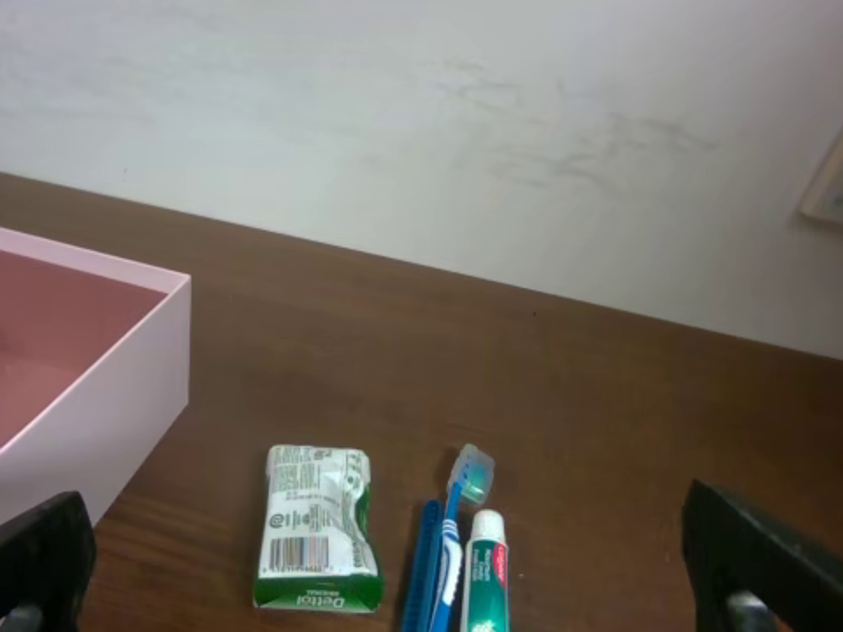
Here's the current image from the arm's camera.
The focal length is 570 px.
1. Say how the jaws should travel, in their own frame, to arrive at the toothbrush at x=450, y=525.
Move the gripper 0.044 m right, 0.156 m down and 0.157 m forward.
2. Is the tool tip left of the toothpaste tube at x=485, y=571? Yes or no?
Yes
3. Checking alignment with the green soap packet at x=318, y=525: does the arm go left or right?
Hmm, left.
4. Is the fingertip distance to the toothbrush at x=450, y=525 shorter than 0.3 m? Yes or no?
Yes
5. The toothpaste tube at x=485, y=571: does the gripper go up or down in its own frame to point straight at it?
Go down.
